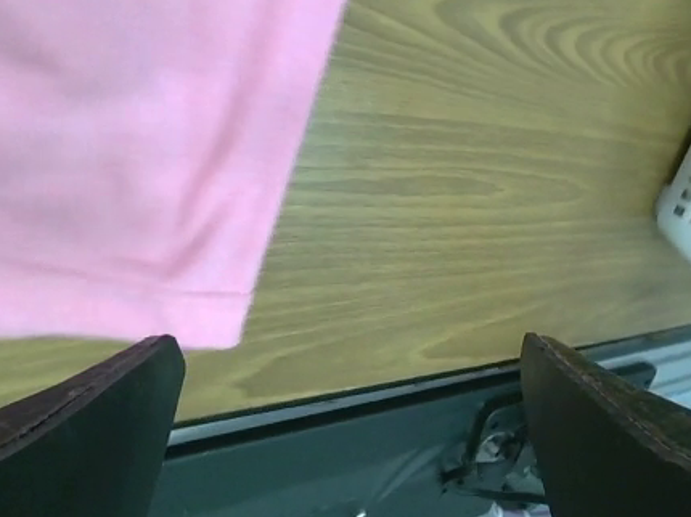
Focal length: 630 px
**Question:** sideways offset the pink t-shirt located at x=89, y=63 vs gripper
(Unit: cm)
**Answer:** left by 8cm

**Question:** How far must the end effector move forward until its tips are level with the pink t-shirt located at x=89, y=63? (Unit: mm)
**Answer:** 86mm

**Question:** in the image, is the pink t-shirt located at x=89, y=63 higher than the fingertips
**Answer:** yes

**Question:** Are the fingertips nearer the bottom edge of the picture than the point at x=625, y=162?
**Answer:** yes

